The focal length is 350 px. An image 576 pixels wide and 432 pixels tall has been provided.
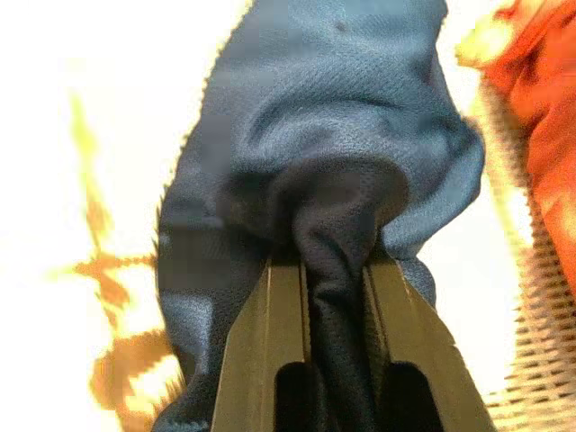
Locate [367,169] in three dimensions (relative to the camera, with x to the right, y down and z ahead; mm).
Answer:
(19, -11, 80)

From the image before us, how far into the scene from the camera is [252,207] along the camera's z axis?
0.095m

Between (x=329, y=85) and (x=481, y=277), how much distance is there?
0.126 m

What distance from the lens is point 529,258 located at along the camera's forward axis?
0.551 ft

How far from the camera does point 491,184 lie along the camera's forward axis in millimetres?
173

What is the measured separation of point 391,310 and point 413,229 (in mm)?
33

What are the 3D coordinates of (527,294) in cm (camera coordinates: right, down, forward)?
(11.4, 3.6, 16.4)

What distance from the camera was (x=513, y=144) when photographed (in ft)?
0.591

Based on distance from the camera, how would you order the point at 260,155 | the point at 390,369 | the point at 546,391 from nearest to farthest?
the point at 390,369 < the point at 260,155 < the point at 546,391

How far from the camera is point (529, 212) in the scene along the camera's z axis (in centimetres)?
17.4

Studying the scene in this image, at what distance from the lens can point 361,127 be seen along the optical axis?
86mm

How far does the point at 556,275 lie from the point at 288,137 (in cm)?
16.0

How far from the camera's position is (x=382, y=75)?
3.62 inches

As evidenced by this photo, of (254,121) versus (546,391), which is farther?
(546,391)

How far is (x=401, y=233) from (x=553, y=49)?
5.69 inches

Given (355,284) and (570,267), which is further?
(570,267)

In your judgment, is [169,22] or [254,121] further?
[169,22]

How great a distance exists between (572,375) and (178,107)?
0.218m

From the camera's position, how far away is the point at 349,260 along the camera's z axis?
81mm

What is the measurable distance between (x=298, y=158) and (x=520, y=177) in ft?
0.486

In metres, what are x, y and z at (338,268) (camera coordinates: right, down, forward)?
(0.012, 0.011, 0.081)

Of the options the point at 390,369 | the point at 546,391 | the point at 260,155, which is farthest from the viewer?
the point at 546,391

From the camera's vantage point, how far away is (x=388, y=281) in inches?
3.08
